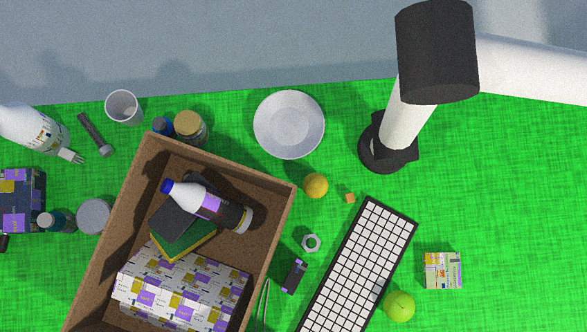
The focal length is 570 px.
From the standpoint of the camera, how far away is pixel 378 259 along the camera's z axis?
1222 millimetres

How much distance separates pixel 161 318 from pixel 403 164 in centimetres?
60.0

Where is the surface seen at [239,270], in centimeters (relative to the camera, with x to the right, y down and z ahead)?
(-11.6, 22.7, 122.6)

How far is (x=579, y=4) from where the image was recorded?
2090mm

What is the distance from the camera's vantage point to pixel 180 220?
3.671 ft

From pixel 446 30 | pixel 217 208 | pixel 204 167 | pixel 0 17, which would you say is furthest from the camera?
pixel 0 17

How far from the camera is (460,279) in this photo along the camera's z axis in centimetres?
120.9

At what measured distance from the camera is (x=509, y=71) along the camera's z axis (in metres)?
0.662

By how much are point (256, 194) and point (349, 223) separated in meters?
0.215

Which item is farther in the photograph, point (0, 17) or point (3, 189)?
point (0, 17)

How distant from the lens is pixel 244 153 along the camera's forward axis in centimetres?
126.8

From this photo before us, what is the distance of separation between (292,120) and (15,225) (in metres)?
0.623

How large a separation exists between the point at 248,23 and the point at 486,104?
1.041 meters

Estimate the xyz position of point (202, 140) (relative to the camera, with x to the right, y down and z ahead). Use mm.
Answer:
(-198, -55, 1232)

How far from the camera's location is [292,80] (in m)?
2.026

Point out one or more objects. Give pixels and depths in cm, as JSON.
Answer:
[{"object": "nut", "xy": [315, 238], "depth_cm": 122.2}, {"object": "box", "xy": [181, 288], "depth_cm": 106.7}, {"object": "bottle", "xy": [164, 127], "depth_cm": 117.6}]

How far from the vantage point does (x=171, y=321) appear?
113.6 cm

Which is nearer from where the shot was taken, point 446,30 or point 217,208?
point 446,30
